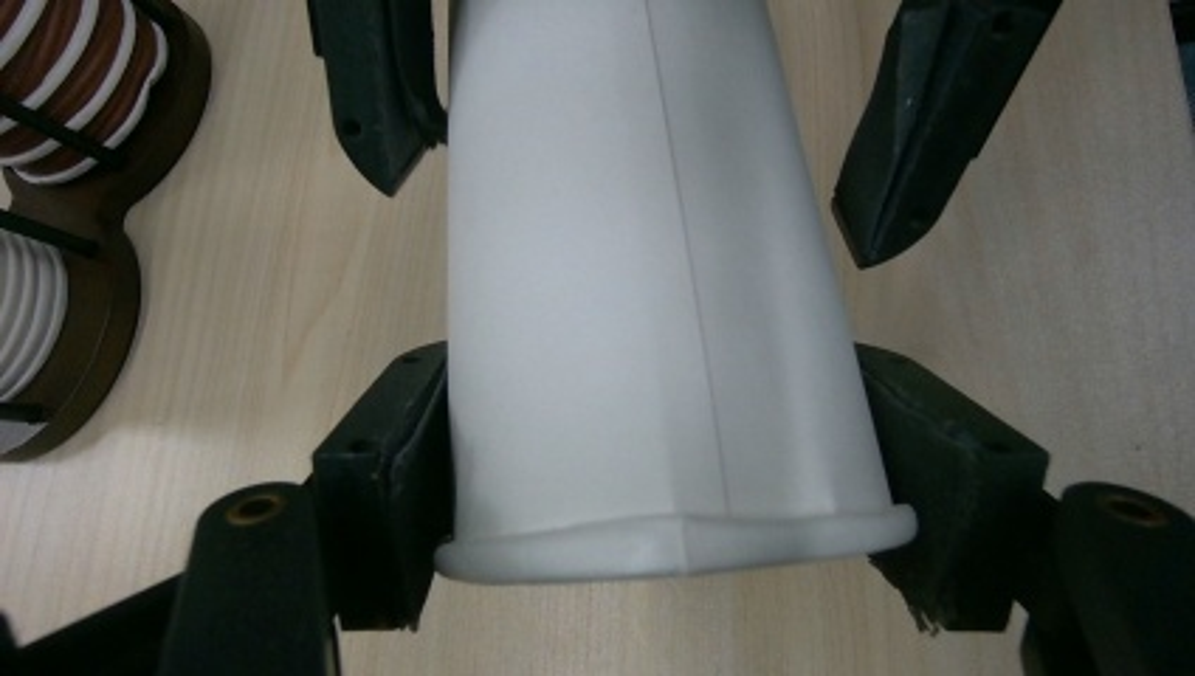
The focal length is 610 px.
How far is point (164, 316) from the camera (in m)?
0.23
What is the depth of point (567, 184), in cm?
7.3
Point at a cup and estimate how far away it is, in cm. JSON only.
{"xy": [635, 283], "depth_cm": 6.7}
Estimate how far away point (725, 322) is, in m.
0.07
